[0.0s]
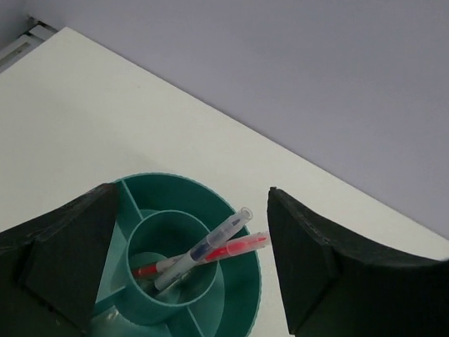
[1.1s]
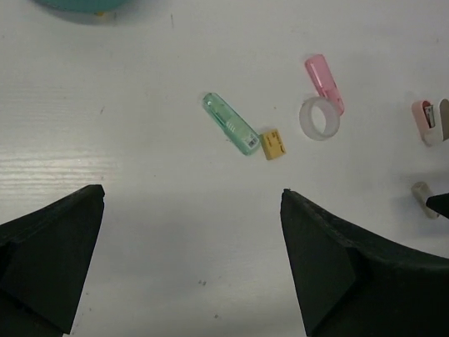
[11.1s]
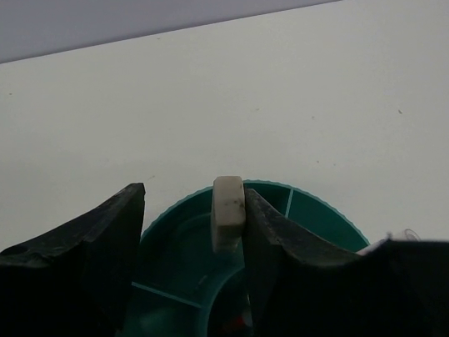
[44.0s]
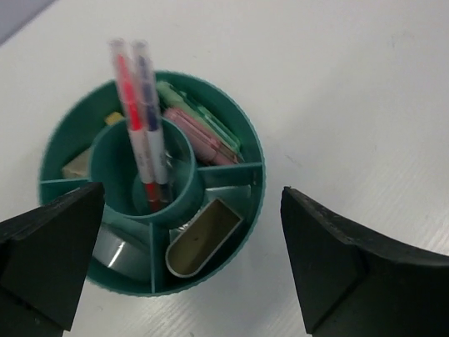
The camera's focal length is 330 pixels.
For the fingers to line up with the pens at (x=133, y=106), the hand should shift 3.3 cm left.
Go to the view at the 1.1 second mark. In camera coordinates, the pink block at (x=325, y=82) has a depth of 42.3 cm.
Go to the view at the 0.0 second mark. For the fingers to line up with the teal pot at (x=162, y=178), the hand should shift 2.9 cm left.
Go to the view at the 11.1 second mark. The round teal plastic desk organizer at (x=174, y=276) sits 6.8 cm from the gripper's fingertips.
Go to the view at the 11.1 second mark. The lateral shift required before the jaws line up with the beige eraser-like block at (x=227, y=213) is 1.6 cm right.
